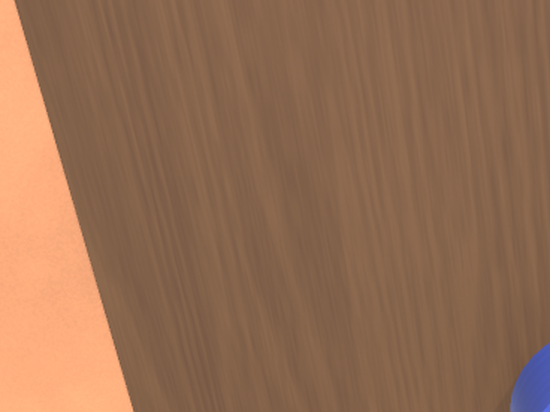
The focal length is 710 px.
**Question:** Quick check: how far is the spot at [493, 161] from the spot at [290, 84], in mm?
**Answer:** 50

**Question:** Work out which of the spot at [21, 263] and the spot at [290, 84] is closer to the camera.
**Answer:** spot at [290, 84]

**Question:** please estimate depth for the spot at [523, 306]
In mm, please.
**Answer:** 172

